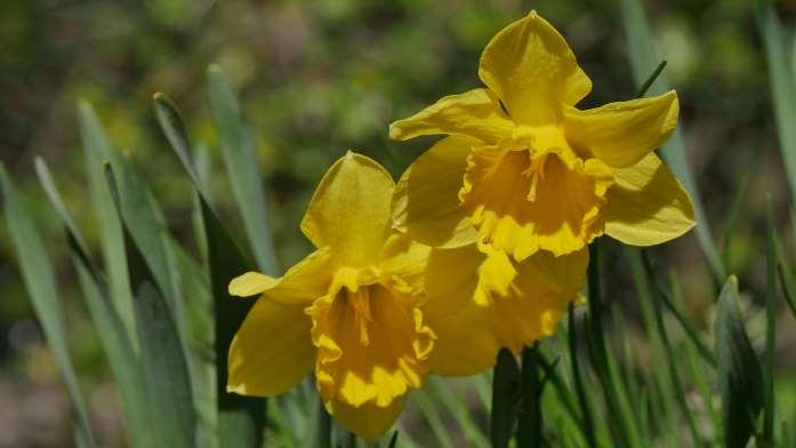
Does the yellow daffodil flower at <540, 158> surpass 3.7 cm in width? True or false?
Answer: True
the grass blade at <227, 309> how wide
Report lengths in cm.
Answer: About 1.3 cm
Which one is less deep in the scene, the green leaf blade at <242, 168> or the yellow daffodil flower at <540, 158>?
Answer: The yellow daffodil flower
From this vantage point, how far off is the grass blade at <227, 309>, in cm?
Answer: About 64.5 cm
